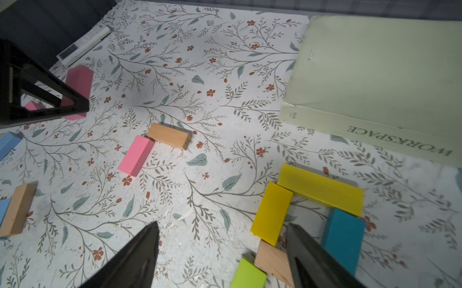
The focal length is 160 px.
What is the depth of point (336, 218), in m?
0.175
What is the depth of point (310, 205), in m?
0.198
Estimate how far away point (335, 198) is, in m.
0.184
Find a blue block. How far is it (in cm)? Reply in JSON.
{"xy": [343, 234], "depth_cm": 16.9}
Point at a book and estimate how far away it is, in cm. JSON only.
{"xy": [375, 75], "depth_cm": 20.6}
